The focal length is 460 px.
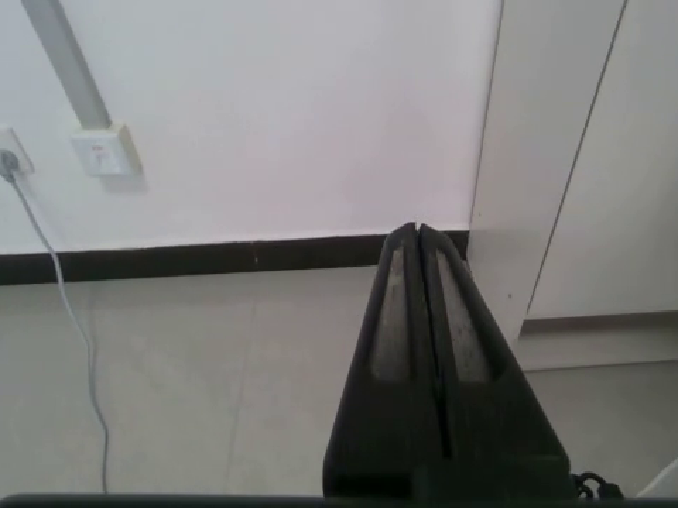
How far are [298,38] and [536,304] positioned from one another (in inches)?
14.58

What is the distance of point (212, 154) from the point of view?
56.7cm

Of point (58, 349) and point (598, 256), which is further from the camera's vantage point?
point (58, 349)

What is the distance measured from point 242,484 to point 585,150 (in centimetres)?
45.9

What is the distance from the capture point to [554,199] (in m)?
0.381

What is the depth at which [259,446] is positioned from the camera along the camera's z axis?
1.686 feet

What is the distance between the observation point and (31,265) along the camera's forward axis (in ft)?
2.167

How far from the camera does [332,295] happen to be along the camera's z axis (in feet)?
2.124

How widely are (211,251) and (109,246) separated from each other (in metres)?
0.133

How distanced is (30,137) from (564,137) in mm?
565

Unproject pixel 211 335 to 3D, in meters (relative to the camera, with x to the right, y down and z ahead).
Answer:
(-0.166, 0.106, 0.615)

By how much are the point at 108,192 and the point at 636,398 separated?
2.298 feet

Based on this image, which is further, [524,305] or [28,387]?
[28,387]

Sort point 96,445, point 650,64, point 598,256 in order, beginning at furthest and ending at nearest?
point 96,445 > point 598,256 > point 650,64

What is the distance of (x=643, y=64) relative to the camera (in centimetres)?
29.5

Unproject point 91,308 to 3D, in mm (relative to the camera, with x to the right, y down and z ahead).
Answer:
(-337, 74, 653)

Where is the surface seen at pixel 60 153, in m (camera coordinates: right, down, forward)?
(-0.324, -0.118, 0.563)

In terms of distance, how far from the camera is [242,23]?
477 millimetres

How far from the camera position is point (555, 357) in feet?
1.820

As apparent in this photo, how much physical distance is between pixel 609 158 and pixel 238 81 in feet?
1.249

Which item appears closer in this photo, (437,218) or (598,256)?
(598,256)

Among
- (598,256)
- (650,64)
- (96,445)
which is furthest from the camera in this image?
(96,445)

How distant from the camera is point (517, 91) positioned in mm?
435
